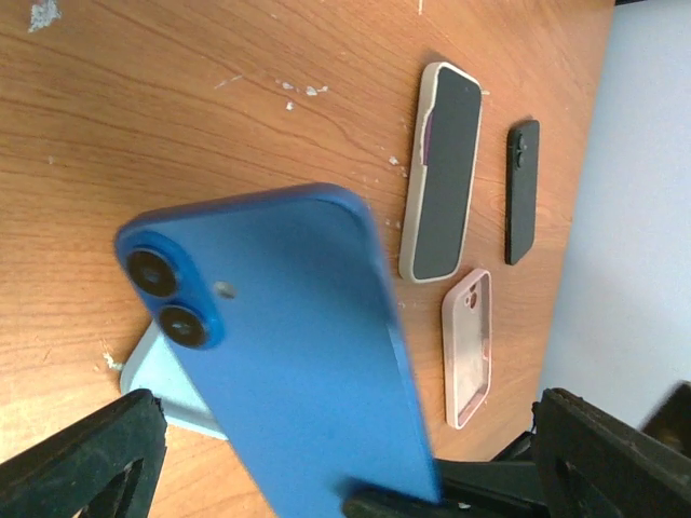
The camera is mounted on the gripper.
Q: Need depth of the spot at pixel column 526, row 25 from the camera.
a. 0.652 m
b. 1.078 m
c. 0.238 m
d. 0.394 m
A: d. 0.394 m
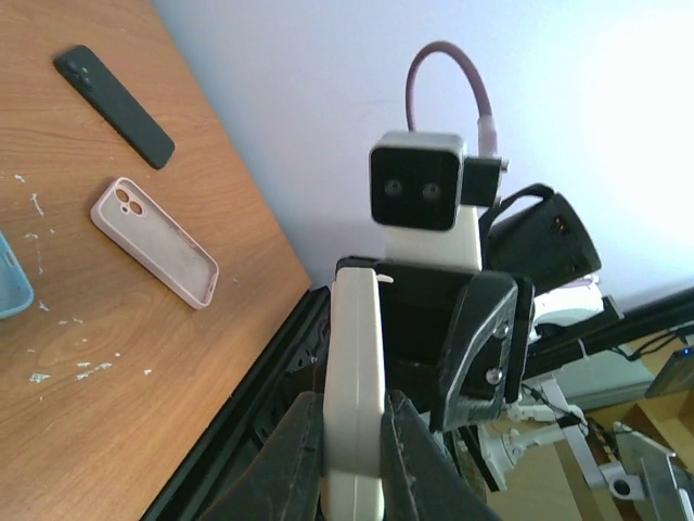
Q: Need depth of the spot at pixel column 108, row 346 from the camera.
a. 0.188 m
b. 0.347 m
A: b. 0.347 m
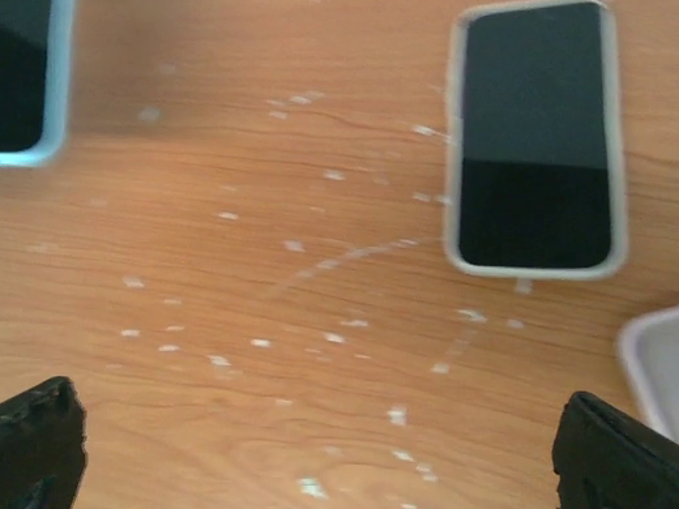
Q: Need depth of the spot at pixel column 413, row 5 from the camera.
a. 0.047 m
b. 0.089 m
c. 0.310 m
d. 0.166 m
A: c. 0.310 m
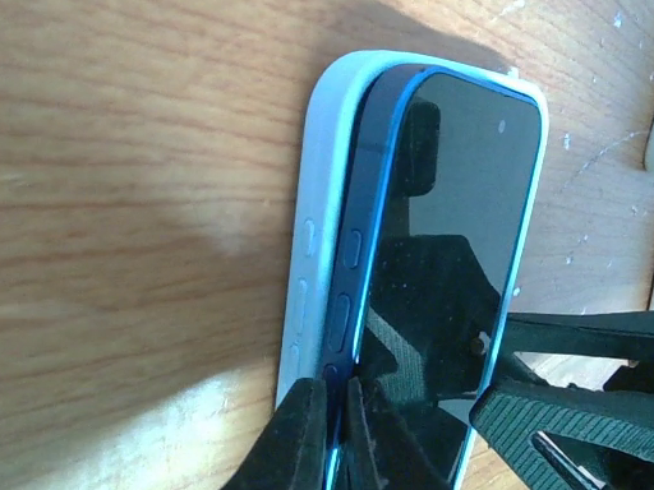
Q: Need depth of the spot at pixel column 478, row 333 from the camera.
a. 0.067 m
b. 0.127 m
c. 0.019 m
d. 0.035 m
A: b. 0.127 m
